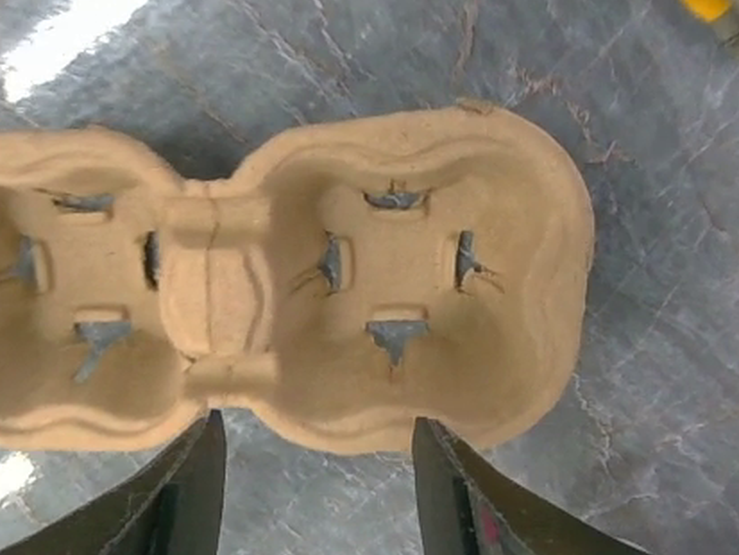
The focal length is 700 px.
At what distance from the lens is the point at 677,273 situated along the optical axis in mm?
245

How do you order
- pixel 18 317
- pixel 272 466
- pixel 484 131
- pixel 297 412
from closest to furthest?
pixel 484 131 → pixel 297 412 → pixel 18 317 → pixel 272 466

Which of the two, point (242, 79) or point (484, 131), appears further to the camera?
point (242, 79)

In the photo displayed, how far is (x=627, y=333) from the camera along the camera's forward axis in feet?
0.825

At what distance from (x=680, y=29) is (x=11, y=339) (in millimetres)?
240

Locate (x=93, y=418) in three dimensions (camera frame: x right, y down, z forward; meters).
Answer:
(-0.090, 0.046, 0.221)

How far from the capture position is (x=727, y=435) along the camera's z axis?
0.858 feet

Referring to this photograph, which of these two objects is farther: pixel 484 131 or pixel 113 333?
pixel 113 333

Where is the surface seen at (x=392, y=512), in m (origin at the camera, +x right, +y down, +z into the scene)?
(0.009, 0.094, 0.275)

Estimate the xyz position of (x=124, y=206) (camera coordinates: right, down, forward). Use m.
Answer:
(-0.085, -0.024, 0.240)

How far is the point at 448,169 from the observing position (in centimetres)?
20.0

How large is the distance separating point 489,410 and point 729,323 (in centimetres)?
9.8

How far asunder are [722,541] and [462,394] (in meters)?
0.139

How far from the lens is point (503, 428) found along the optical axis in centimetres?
21.4

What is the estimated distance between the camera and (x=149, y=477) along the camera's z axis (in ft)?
0.348

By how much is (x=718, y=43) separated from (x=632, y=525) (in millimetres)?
175

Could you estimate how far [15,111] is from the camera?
23.5 cm

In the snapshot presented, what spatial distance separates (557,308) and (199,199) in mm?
107

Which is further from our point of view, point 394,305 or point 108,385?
point 394,305

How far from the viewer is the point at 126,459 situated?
0.891 feet

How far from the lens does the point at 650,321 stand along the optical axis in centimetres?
25.0

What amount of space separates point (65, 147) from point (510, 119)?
122mm

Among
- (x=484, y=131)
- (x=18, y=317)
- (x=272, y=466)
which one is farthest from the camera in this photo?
(x=272, y=466)
